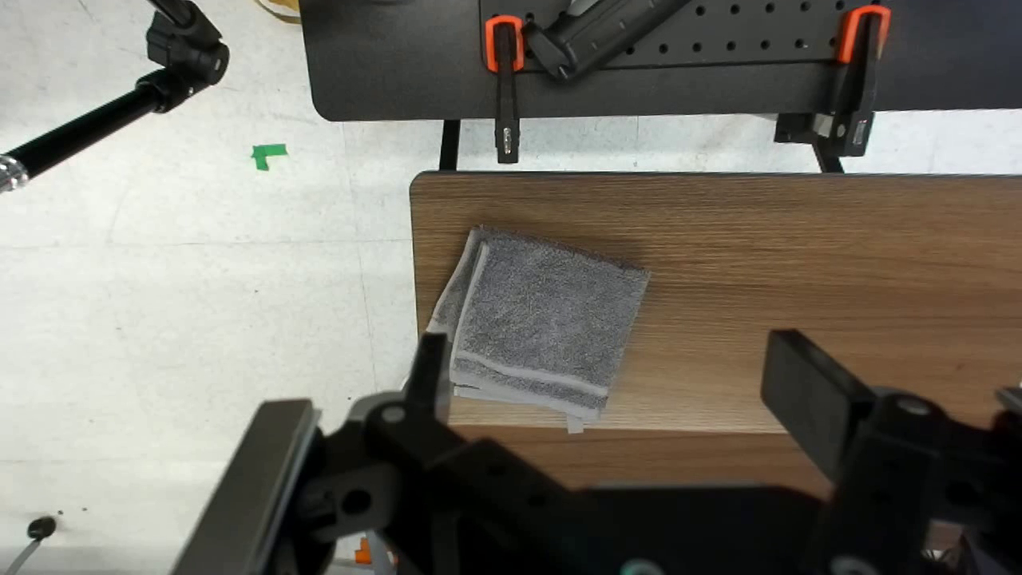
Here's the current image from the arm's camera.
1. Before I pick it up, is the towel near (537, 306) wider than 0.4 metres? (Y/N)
N
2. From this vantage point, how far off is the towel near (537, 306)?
Roughly 21.7 inches from the viewpoint.
